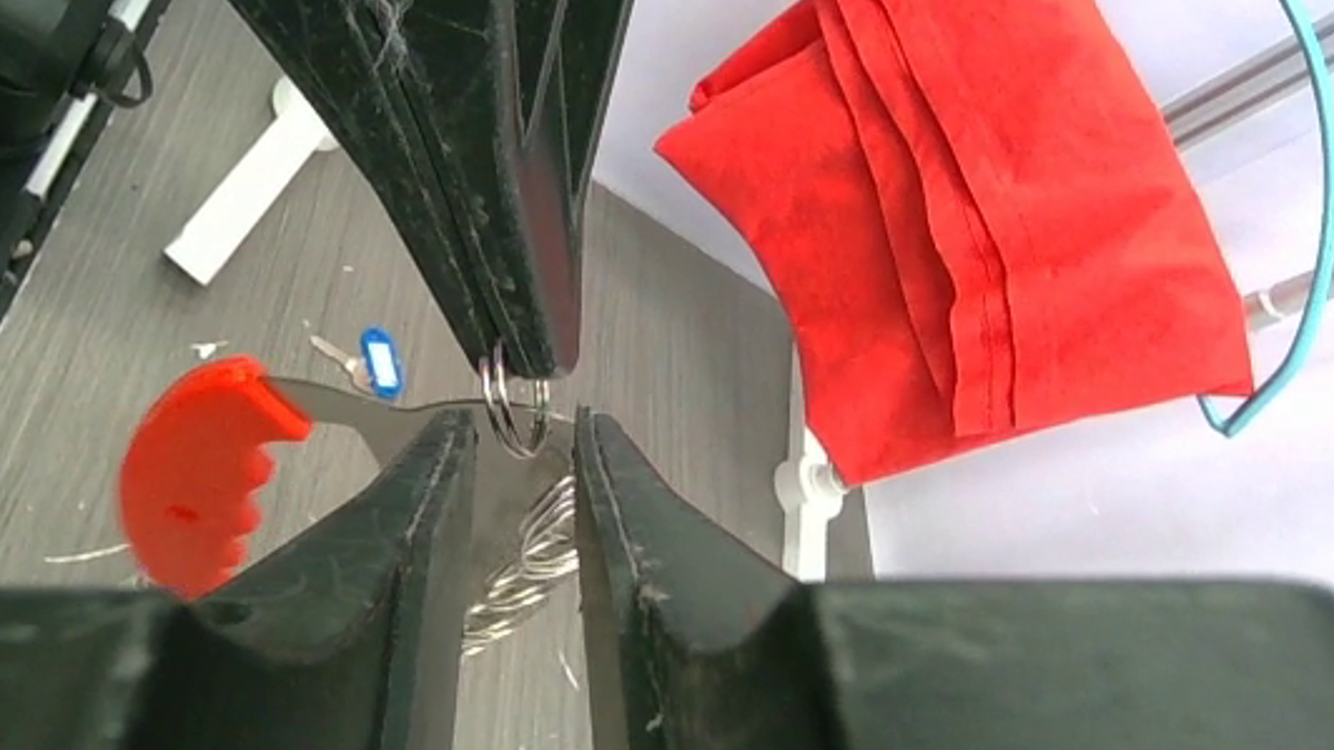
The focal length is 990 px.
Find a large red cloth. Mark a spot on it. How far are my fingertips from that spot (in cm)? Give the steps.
Where the fingertips would meet: pixel (521, 433), depth ≈ 14.9 cm
Large red cloth: pixel (936, 151), depth ≈ 57.9 cm
Forward = object depth - fingertip depth = 57.9 - 14.9 = 43.0 cm
Right of the fingertips ≈ 23.9 cm
Down from the fingertips ≈ -11.4 cm
Straight-line distance = √(forward² + right² + down²) = √(43.0² + 23.9² + (-11.4)²) = 50.5 cm
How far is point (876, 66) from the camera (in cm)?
58.9
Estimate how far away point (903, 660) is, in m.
0.033
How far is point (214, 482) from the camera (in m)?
0.180
